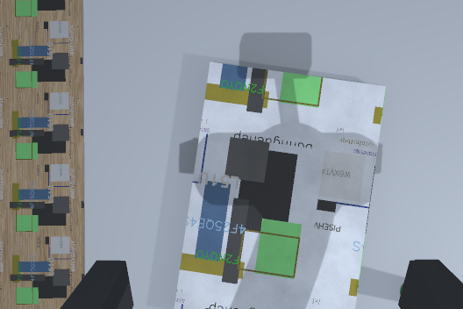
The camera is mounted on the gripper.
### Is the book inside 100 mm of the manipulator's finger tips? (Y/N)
N

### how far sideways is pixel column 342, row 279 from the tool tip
In the left-right direction, pixel column 342, row 279 is displaced from the claw by 87 mm right.

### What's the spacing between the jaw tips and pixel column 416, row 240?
From the fingertips, the distance to pixel column 416, row 240 comes to 251 mm.

